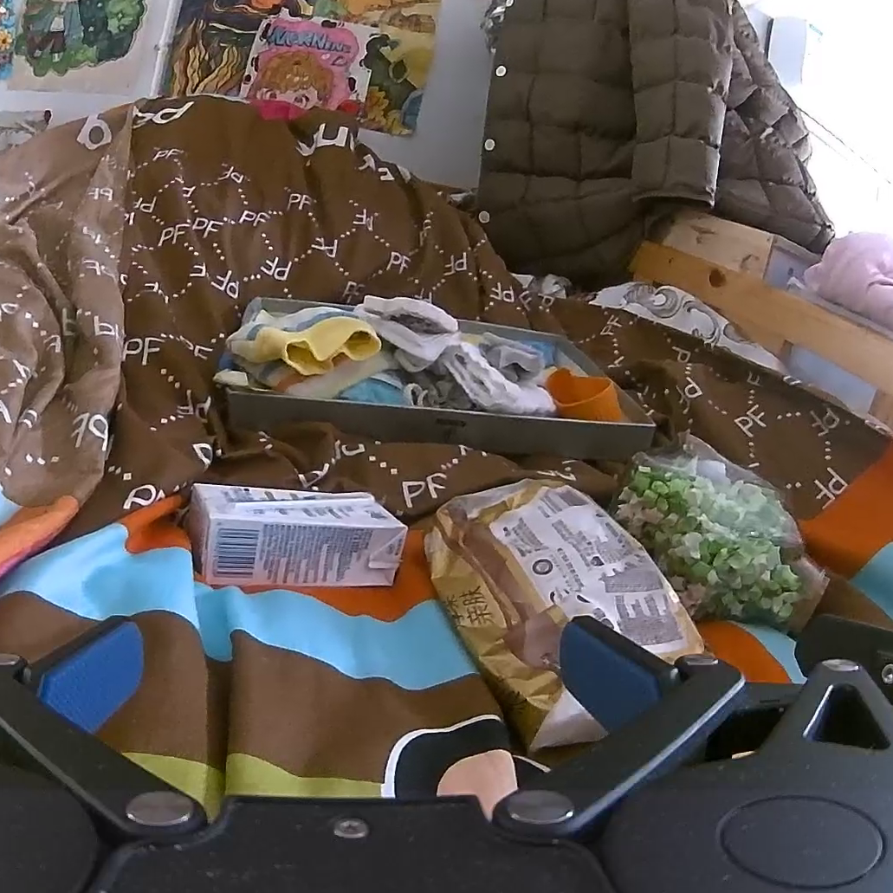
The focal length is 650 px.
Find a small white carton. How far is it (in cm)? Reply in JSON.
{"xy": [293, 536], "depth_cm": 33.5}
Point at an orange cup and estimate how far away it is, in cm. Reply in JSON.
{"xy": [583, 393], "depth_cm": 54.1}
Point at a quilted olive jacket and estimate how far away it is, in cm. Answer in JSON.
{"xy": [613, 103], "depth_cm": 85.0}
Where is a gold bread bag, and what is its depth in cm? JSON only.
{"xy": [561, 597], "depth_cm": 29.8}
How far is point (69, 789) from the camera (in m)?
0.061
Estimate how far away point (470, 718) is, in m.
0.248
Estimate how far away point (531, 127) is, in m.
0.942
